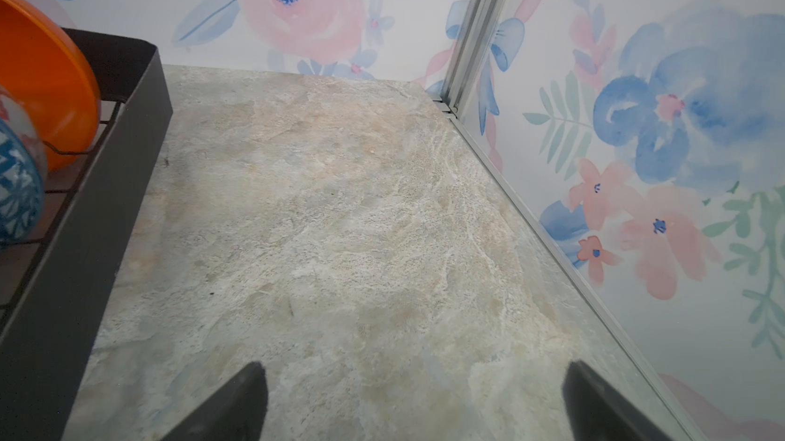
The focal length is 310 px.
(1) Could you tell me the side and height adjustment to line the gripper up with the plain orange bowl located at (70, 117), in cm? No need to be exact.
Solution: left 22; up 4
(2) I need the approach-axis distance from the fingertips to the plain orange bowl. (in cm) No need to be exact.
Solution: 15
